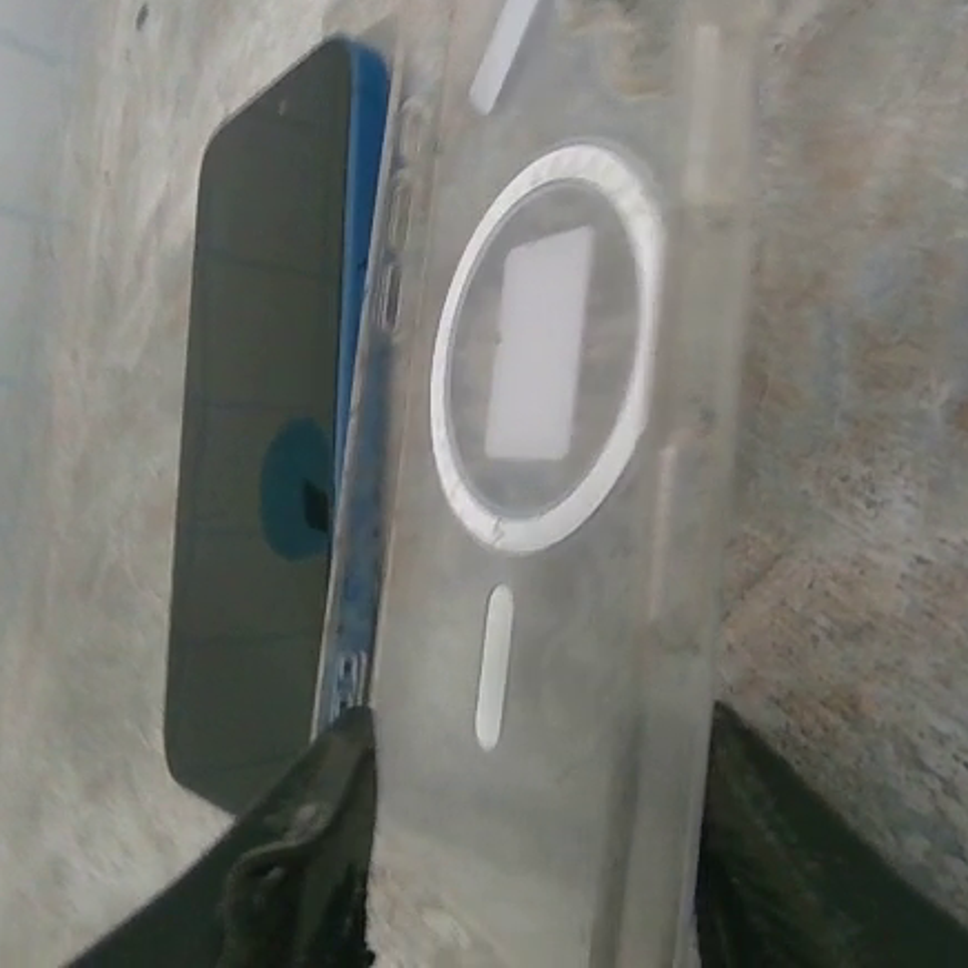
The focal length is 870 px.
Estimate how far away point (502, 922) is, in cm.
11.8
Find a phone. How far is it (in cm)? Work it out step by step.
Location: (291, 163)
Opposite edges: (214, 802), (302, 61)
Size in the image = √((302 - 214)² + (802 - 61)²) = 746 px
Actual size ≈ 14.7 cm
Depth = focal length × actual size / size in the image = 870 × 14.7 / 746 = 17.1 cm
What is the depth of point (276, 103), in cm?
17.8
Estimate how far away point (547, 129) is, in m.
0.132
